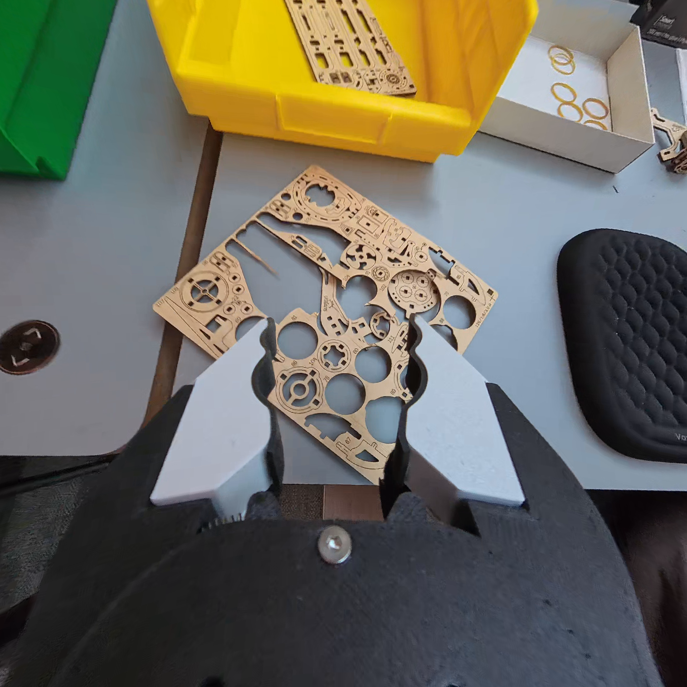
spatial distance the yellow bin seen at (x=334, y=111) to the green bin seen at (x=40, y=82) (inches) ... 7.5
straight-line distance the laser-cut wooden parts sheet seen at (x=331, y=309) to the point at (x=127, y=341) (inches) ... 5.3
which farther the point at (x=178, y=353) or the grey table seen at (x=520, y=208) ... grey table seen at (x=520, y=208)
the point at (x=631, y=448) observed depth (inches) ... 7.8
the laser-cut wooden parts sheet seen at (x=331, y=309) depth estimate (inches) ... 7.9
which nearer the point at (x=436, y=232) or the point at (x=127, y=341) ... point at (x=127, y=341)
closer one (the green bin seen at (x=40, y=82), the point at (x=646, y=277)) ... green bin seen at (x=40, y=82)
